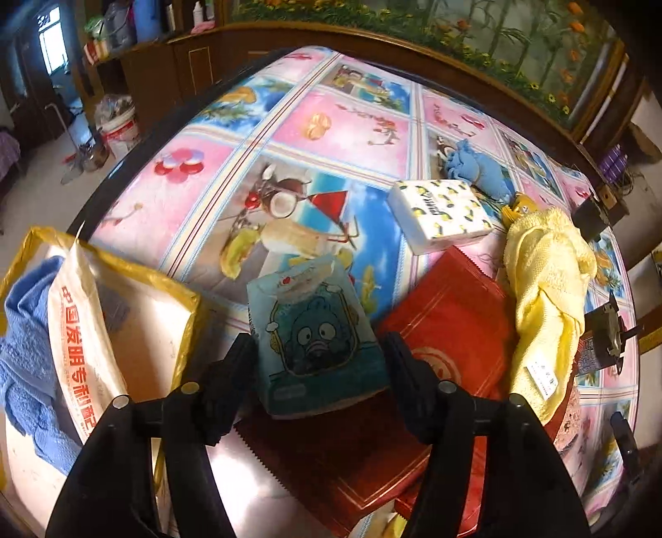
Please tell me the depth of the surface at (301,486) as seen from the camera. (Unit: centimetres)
It's 9.0 centimetres away.
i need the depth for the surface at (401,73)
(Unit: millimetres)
Looks like 348 millimetres.
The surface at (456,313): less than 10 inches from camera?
Yep.
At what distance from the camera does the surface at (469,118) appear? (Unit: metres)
Looks like 0.307 metres.
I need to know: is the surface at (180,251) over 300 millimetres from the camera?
Nope.
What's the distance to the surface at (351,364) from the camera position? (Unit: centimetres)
The depth is 9.9 centimetres.
